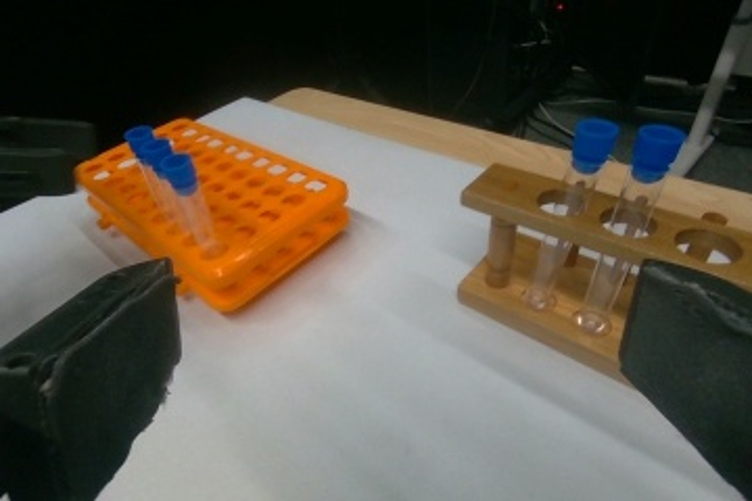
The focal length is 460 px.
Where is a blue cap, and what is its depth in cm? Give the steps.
Pixel: (598, 130)
Edges: (591, 171), (598, 119)
Size in the image = √((598 - 591)² + (171 - 119)²) = 52 px
Actual size ≈ 2.2 cm
Depth = focal length × actual size / size in the image = 460 × 2.2 / 52 = 19.5 cm
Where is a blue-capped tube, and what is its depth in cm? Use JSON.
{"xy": [176, 165], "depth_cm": 24.3}
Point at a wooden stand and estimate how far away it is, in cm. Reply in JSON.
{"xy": [748, 257], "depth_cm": 17.5}
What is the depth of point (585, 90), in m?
1.88
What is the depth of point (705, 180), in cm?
132.2
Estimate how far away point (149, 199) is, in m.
0.35
